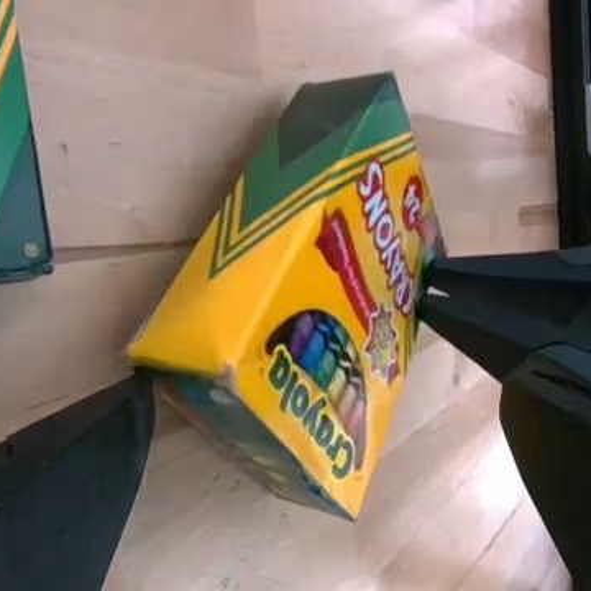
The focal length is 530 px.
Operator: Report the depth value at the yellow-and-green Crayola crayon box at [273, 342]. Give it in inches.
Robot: Roughly 4.2 inches.
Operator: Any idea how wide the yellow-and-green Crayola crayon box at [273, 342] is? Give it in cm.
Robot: Roughly 10.0 centimetres.
